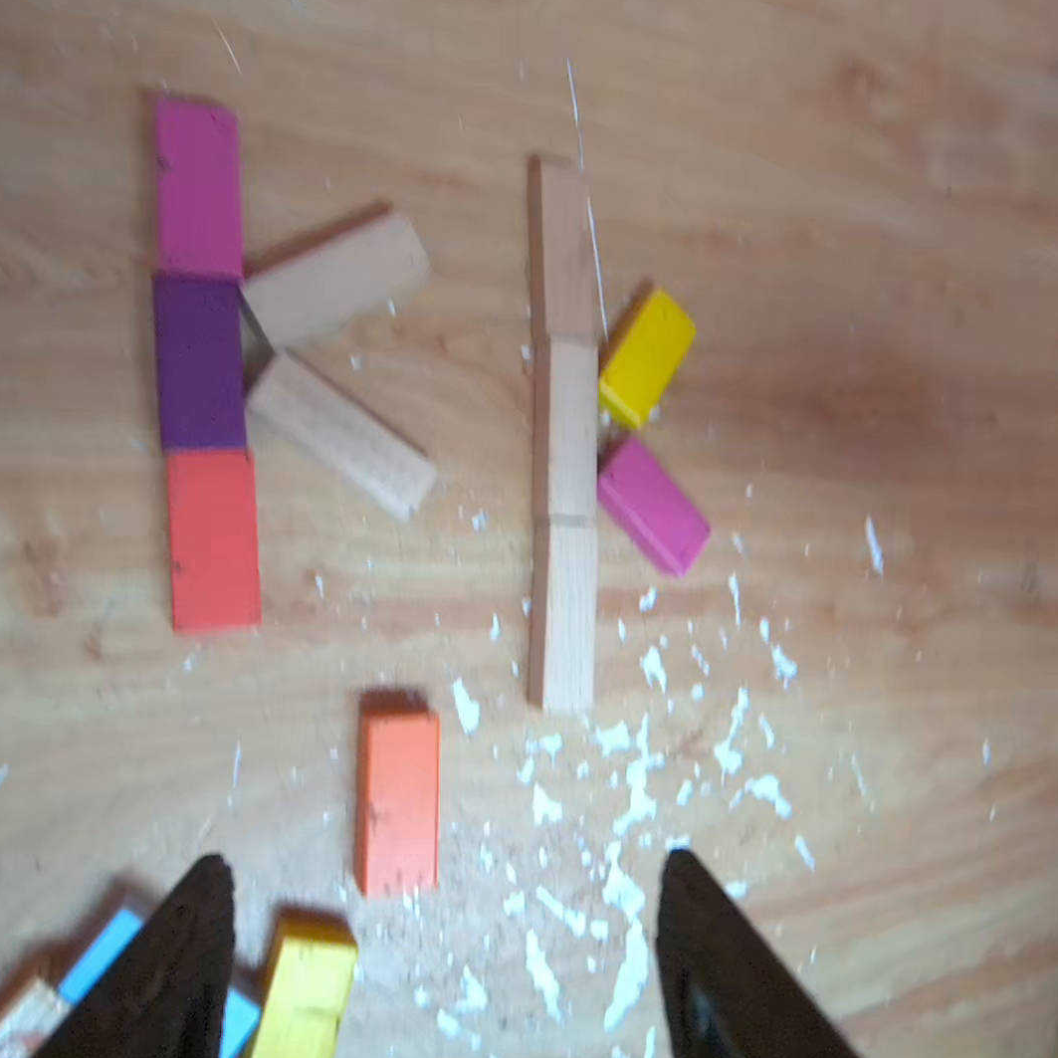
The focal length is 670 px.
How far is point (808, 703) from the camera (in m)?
0.346
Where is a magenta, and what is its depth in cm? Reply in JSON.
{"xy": [197, 187], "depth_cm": 24.6}
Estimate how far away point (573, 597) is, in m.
0.287
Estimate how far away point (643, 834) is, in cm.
30.6
